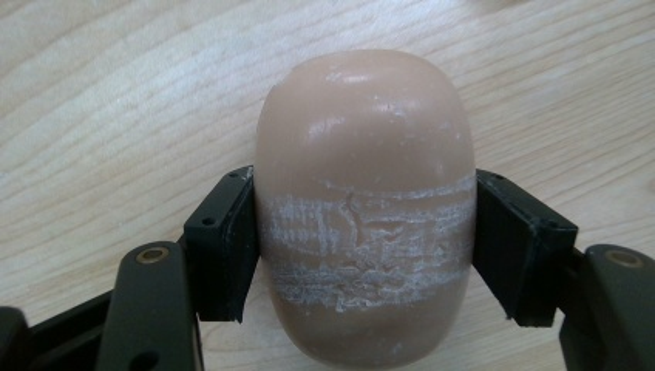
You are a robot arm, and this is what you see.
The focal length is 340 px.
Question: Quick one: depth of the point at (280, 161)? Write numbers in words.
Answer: Seven centimetres

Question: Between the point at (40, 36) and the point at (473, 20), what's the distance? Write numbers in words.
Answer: Fourteen centimetres

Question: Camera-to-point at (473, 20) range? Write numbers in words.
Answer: Eleven centimetres

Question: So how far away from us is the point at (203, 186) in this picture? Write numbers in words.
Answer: Twelve centimetres

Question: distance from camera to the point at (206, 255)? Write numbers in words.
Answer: Seven centimetres

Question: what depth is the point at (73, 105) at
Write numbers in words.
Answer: Eleven centimetres

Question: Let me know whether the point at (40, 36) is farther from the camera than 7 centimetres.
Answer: Yes

